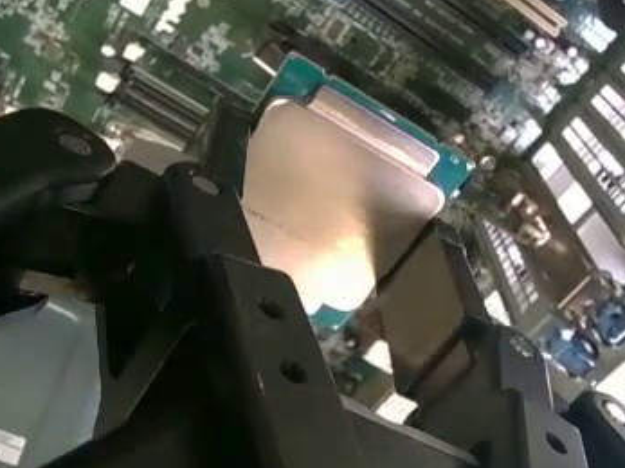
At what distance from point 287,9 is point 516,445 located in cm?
28.9

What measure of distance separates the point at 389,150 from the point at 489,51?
233 millimetres

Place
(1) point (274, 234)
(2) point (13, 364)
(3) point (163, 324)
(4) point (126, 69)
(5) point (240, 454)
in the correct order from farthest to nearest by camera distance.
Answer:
(2) point (13, 364) → (4) point (126, 69) → (1) point (274, 234) → (3) point (163, 324) → (5) point (240, 454)

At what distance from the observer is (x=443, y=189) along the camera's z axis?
0.479 feet

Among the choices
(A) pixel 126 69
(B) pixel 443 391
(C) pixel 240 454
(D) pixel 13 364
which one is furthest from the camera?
(D) pixel 13 364

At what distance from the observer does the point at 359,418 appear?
0.086 m

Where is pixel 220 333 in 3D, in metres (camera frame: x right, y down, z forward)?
(-0.010, 0.011, 0.081)

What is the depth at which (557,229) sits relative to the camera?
0.330 m

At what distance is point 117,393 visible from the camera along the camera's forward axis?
0.322 feet

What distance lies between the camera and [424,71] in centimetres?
35.8

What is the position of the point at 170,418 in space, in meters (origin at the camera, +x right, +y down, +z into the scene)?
(-0.015, 0.020, 0.077)

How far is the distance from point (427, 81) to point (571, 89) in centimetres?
7.5

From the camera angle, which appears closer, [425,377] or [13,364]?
[425,377]

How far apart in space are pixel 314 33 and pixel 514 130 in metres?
0.118

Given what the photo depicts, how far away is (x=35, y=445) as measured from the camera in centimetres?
35.2

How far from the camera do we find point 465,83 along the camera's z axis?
362 mm

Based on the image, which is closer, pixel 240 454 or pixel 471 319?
pixel 240 454

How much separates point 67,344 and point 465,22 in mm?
282

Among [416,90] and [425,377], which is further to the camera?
[416,90]

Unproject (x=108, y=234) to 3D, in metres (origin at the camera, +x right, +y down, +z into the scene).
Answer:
(-0.030, 0.000, 0.105)

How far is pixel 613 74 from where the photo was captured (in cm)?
35.1

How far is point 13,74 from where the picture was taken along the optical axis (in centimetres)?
35.8
